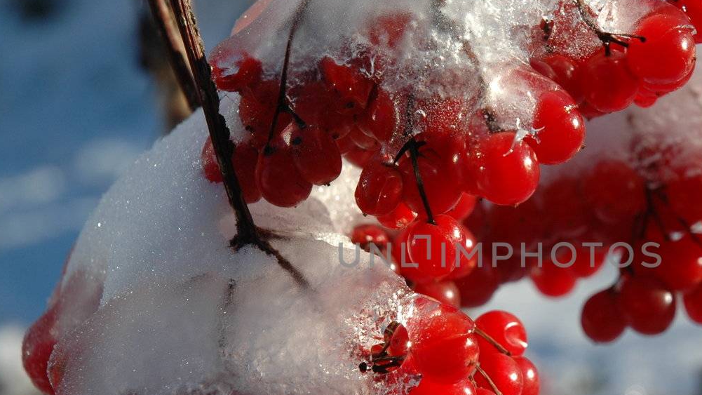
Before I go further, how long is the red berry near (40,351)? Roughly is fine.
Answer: ~12 mm
